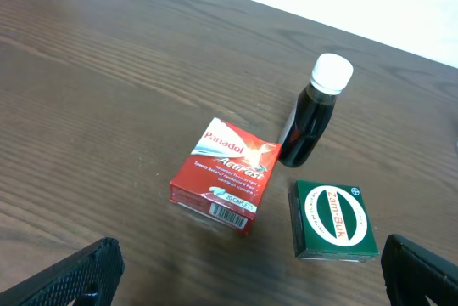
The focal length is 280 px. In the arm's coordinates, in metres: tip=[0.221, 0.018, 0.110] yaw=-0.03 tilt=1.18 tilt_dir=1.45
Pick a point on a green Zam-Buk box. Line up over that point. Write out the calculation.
Green Zam-Buk box: at (332, 235)
Where the gripper would land: below the picture
Error right in the picture ~ 0.094 m
Error up in the picture ~ 0.060 m
Picture right, in the arm's axes = (cos(yaw), sin(yaw)) = (cos(-0.03), sin(-0.03)) = (1.000, -0.030)
Picture up, in the arm's axes = (-sin(yaw), cos(yaw)) = (0.030, 1.000)
Move = error right * picture right + error up * picture up = 0.094 * (1.000, -0.030) + 0.060 * (0.030, 1.000) = (0.096, 0.057) m
New position = tip + move = (0.221, 0.018) + (0.096, 0.057) = (0.317, 0.075) m
Distance to move = sqrt(0.096**2 + 0.057**2) = 0.112 m
Lined up before the move (within 0.02 m)? 0.112 >= 0.02, so no
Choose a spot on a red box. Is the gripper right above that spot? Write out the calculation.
Red box: at (220, 182)
Where the gripper would land: below the picture
Error right in the picture ~ 0.000 m
Error up in the picture ~ 0.092 m
Picture right, in the arm's axes = (cos(yaw), sin(yaw)) = (cos(-0.03), sin(-0.03)) = (1.000, -0.030)
Picture up, in the arm's axes = (-sin(yaw), cos(yaw)) = (0.030, 1.000)
Move = error right * picture right + error up * picture up = 0.000 * (1.000, -0.030) + 0.092 * (0.030, 1.000) = (0.003, 0.092) m
New position = tip + move = (0.221, 0.018) + (0.003, 0.092) = (0.224, 0.110) m
Distance to move = sqrt(0.003**2 + 0.092**2) = 0.092 m
Lined up (within 0.02 m)? 0.092 >= 0.02, so no
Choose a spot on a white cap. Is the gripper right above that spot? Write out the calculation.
White cap: at (332, 69)
Where the gripper would land: below the picture
Error right in the picture ~ 0.073 m
Error up in the picture ~ 0.158 m
Picture right, in the arm's axes = (cos(yaw), sin(yaw)) = (cos(-0.03), sin(-0.03)) = (1.000, -0.030)
Picture up, in the arm's axes = (-sin(yaw), cos(yaw)) = (0.030, 1.000)
Move = error right * picture right + error up * picture up = 0.073 * (1.000, -0.030) + 0.158 * (0.030, 1.000) = (0.078, 0.156) m
New position = tip + move = (0.221, 0.018) + (0.078, 0.156) = (0.299, 0.174) m
Distance to move = sqrt(0.078**2 + 0.156**2) = 0.174 m
Lined up (within 0.02 m)? 0.174 >= 0.02, so no
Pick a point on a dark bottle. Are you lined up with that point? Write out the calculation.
Dark bottle: at (312, 111)
Where the gripper would land: below the picture
Error right in the picture ~ 0.071 m
Error up in the picture ~ 0.148 m
Picture right, in the arm's axes = (cos(yaw), sin(yaw)) = (cos(-0.03), sin(-0.03)) = (1.000, -0.030)
Picture up, in the arm's axes = (-sin(yaw), cos(yaw)) = (0.030, 1.000)
Move = error right * picture right + error up * picture up = 0.071 * (1.000, -0.030) + 0.148 * (0.030, 1.000) = (0.075, 0.146) m
New position = tip + move = (0.221, 0.018) + (0.075, 0.146) = (0.296, 0.164) m
Distance to move = sqrt(0.075**2 + 0.146**2) = 0.164 m
Lined up (within 0.02 m)? 0.164 >= 0.02, so no
